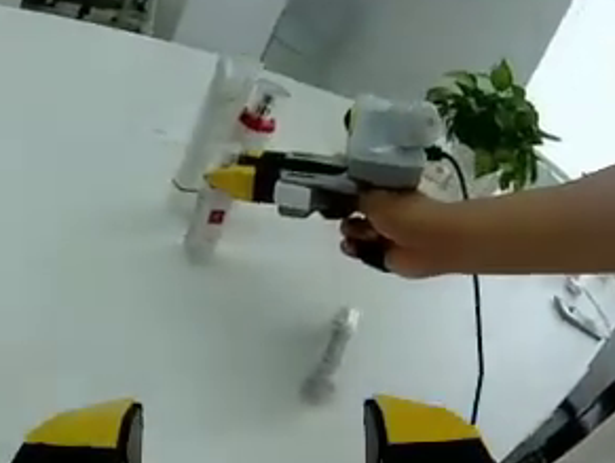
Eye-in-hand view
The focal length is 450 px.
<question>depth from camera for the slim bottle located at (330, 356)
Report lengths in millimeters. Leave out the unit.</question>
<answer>390</answer>
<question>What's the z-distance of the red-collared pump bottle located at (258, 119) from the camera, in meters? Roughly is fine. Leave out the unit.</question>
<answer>0.46</answer>
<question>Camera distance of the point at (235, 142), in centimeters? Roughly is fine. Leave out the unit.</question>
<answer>45</answer>
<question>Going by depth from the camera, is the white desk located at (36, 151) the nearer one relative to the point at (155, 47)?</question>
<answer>yes</answer>
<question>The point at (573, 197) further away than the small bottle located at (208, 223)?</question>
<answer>no</answer>
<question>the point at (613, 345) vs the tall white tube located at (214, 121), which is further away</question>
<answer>point at (613, 345)</answer>
